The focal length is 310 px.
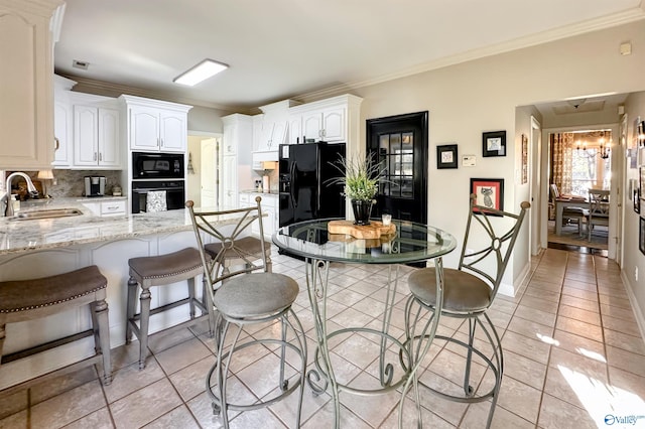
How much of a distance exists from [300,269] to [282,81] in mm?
2792

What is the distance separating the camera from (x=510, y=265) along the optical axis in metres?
3.35

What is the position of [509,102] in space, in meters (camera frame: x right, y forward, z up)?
(1.97, 3.27, 1.18)

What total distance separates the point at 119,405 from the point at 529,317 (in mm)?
3221

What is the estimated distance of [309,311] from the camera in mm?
2943

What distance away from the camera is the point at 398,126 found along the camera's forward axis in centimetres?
423

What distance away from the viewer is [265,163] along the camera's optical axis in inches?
245

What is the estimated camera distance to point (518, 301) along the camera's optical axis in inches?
127

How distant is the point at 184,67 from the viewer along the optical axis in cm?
405

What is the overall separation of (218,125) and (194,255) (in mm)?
4643

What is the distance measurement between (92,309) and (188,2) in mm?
2425

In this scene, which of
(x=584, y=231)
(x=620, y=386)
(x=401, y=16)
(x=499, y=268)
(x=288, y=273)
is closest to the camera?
(x=499, y=268)

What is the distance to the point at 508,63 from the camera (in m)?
3.27

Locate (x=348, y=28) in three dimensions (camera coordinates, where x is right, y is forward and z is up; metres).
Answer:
(0.25, 2.98, 1.78)

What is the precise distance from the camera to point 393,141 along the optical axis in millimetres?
4332

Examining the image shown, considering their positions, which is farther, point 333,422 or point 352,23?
point 352,23

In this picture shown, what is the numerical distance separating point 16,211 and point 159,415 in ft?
8.66

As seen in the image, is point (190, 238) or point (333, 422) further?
point (190, 238)

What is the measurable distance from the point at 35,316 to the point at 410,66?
4.24m

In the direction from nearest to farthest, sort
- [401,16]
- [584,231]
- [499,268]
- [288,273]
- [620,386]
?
1. [499,268]
2. [620,386]
3. [401,16]
4. [288,273]
5. [584,231]

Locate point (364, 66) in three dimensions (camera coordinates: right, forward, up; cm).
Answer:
(54, 400, 190)

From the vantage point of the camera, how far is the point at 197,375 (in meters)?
2.00
